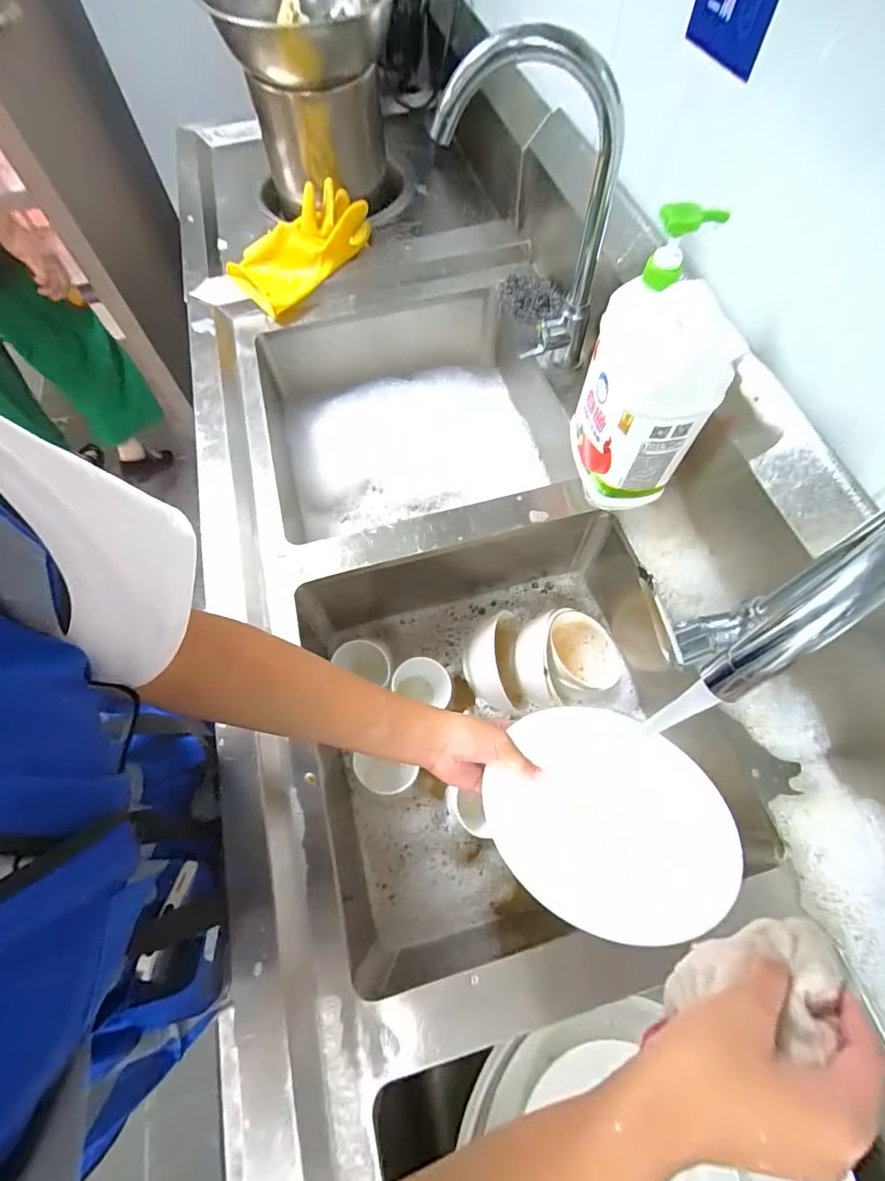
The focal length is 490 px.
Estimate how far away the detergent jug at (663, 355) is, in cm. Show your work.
Edge pixels: (709, 208), (619, 510)
True size ≈ 31.4 cm
Apparent size = √((709 - 619)² + (510 - 208)²) = 315 px
Depth = focal length × true size / apparent size = 490 × 31.4 / 315 = 48.8 cm
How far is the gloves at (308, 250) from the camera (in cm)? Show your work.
Edge pixels: (365, 200), (259, 309)
True size ≈ 23.8 cm
Apparent size = √((365 - 259)² + (309 - 200)²) = 152 px
Depth = focal length × true size / apparent size = 490 × 23.8 / 152 = 76.7 cm
